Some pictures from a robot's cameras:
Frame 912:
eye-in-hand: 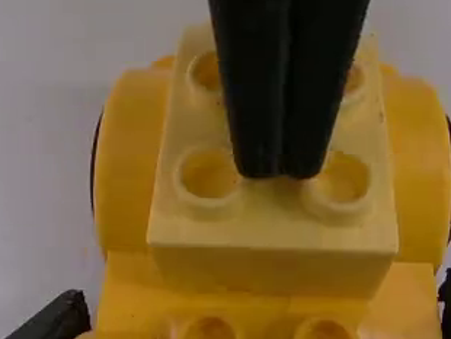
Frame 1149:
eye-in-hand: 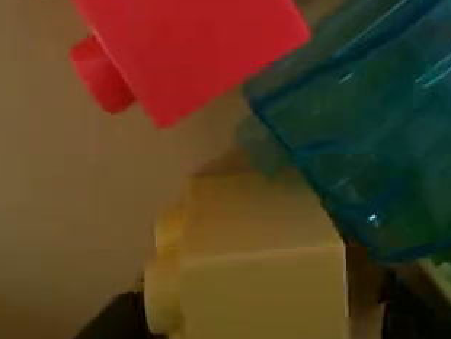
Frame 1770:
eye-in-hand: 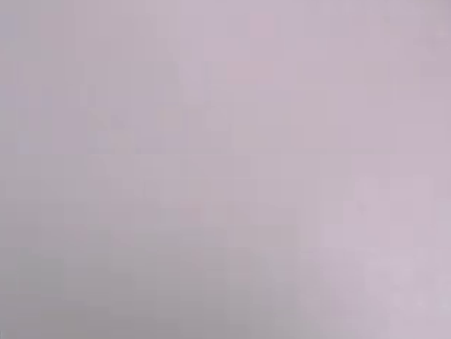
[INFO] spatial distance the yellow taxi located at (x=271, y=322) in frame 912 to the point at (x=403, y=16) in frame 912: 9.3 cm
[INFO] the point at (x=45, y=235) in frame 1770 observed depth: 27.0 cm
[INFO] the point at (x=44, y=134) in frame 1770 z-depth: 28.1 cm
